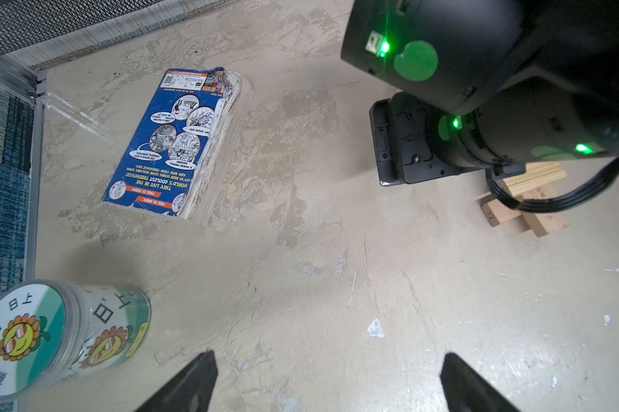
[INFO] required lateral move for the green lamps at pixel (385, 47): Right
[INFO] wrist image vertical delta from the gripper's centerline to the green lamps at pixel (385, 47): Up by 0.097 m
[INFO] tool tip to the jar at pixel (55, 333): 0.239 m
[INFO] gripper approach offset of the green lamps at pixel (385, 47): 0.040 m
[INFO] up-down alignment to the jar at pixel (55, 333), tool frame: Down by 0.082 m
